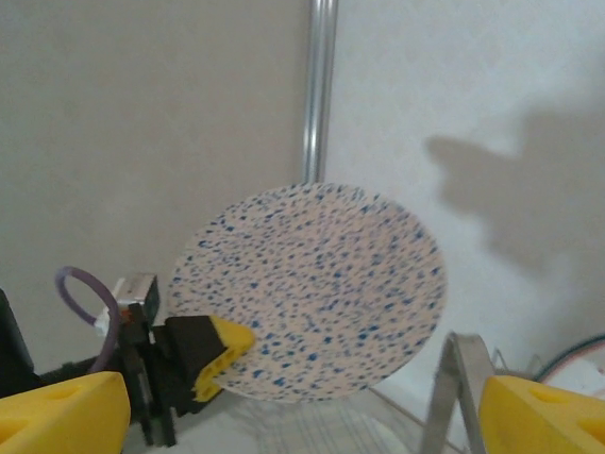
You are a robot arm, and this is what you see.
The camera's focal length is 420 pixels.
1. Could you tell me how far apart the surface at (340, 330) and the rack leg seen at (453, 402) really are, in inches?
4.5 inches.
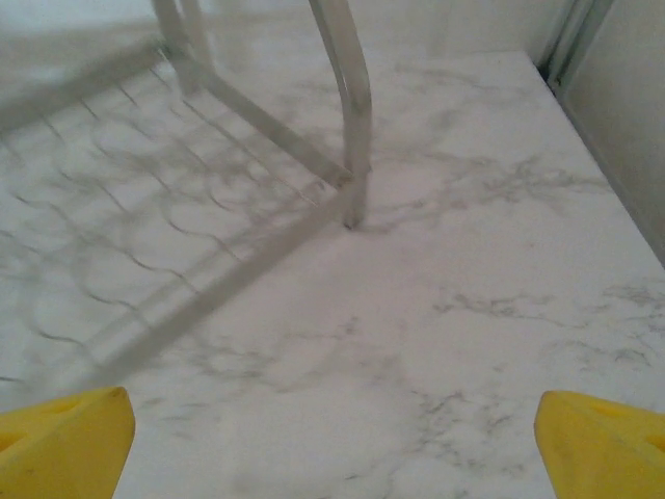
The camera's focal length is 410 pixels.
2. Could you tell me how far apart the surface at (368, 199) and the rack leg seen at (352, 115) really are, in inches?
4.8 inches.
